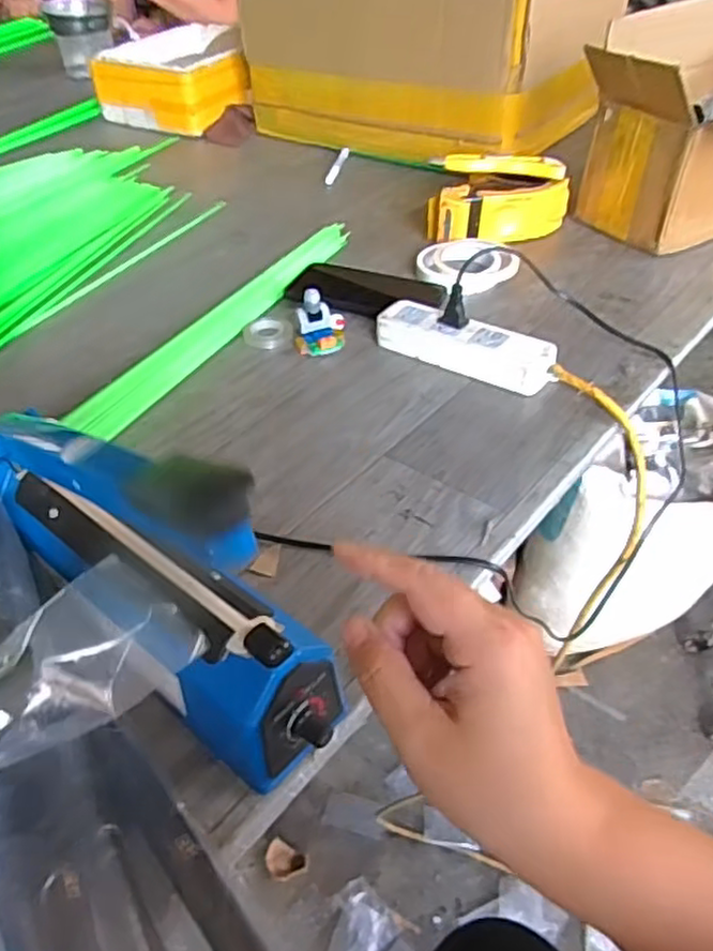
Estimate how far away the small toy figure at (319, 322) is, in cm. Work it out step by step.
Edge pixels: (314, 287), (314, 357)
Actual size ≈ 6.7 cm
Apparent size = 357 − 287 = 70 px
Focal length ≈ 720 px
Distance = focal length × actual size ÷ apparent size = 720 × 6.7 ÷ 70 = 68.9 cm
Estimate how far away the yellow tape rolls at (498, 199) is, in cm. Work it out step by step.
Edge pixels: (428, 199), (569, 202)
Actual size ≈ 16.3 cm
Apparent size = √((569 − 428)² + (202 − 199)²) = 141 px
Distance = focal length × actual size ÷ apparent size = 720 × 16.3 ÷ 141 = 83.2 cm
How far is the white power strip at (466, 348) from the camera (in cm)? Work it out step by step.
Edge pixels: (376, 322), (552, 375)
Actual size ≈ 16.9 cm
Apparent size = √((552 − 376)² + (375 − 322)²) = 184 px
Distance = focal length × actual size ÷ apparent size = 720 × 16.9 ÷ 184 = 66.1 cm
